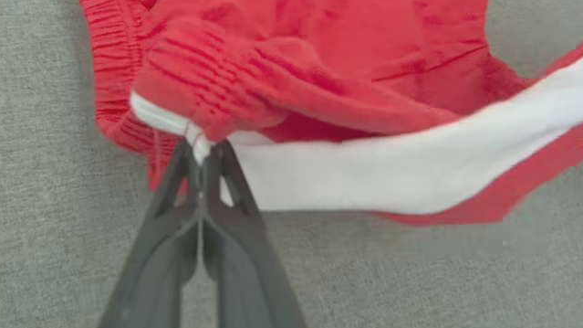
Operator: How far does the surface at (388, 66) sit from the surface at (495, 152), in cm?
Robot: about 9.5 cm
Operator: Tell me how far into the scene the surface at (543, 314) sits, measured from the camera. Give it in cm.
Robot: about 26.1 cm
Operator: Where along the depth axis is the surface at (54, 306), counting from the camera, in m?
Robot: about 0.150 m
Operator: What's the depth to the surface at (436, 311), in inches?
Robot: about 8.9 in
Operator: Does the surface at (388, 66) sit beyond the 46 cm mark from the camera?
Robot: no
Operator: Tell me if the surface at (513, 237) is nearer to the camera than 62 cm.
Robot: yes
